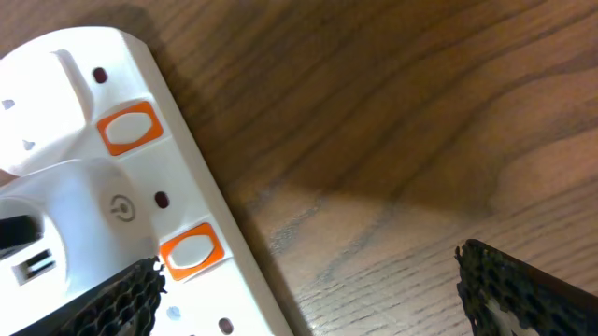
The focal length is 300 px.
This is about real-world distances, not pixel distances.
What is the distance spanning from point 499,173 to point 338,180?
0.063 metres

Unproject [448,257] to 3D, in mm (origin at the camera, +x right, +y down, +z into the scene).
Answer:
(62, 37, 123)

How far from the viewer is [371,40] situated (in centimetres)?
12.5

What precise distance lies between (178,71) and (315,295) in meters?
0.119

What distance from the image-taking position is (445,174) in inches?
4.83

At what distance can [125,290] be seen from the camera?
0.082 meters

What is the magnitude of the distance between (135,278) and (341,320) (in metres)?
0.087

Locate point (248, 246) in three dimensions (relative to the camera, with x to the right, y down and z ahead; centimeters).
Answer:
(-2.1, 3.6, 13.5)

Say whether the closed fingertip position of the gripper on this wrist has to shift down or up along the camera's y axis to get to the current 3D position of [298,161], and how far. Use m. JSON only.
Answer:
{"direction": "up", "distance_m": 0.037}

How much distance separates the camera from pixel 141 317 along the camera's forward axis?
0.090 metres

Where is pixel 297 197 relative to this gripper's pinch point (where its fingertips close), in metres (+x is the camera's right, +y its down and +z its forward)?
(0.001, -0.021, 0.038)

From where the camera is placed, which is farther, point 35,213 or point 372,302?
point 372,302

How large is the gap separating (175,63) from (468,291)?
0.143 metres

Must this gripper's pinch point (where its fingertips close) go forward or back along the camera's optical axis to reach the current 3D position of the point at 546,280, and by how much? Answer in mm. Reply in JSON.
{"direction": "back", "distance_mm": 31}

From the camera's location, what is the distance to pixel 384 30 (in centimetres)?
12.4

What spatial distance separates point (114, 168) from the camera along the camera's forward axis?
0.102 m

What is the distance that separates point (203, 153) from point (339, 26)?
0.267ft

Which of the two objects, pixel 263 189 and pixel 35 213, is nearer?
pixel 35 213

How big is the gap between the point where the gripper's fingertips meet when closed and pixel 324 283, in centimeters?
4.3

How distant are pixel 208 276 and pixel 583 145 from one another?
151 millimetres

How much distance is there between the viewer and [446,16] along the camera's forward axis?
120 mm

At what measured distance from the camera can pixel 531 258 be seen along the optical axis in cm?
11.8

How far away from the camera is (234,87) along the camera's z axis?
13.5cm

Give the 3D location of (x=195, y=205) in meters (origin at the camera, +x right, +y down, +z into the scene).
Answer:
(-0.040, 0.015, 0.119)
